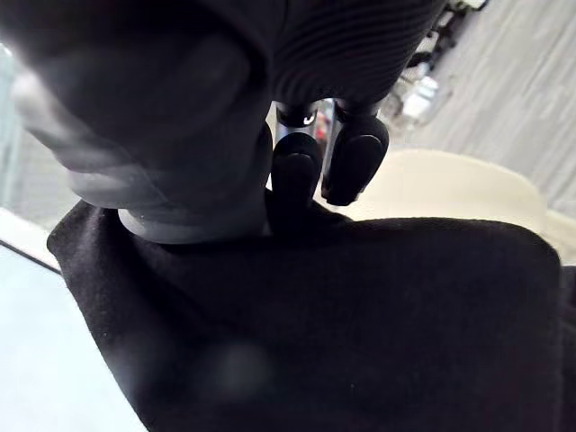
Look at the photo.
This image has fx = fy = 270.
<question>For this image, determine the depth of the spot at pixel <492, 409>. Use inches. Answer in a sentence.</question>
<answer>Relative to the camera, the spot at pixel <492, 409> sits at a depth of 2.7 inches.</answer>
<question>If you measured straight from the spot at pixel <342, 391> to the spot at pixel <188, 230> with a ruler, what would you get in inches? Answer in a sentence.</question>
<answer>Measured in 3D, the distance from the spot at pixel <342, 391> to the spot at pixel <188, 230> is 2.4 inches.</answer>
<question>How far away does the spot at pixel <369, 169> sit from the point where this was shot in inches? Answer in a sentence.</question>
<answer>Looking through the camera, the spot at pixel <369, 169> is about 4.0 inches away.</answer>
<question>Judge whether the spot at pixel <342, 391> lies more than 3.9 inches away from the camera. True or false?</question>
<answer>False</answer>
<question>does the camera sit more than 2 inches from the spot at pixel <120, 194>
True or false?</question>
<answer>True</answer>
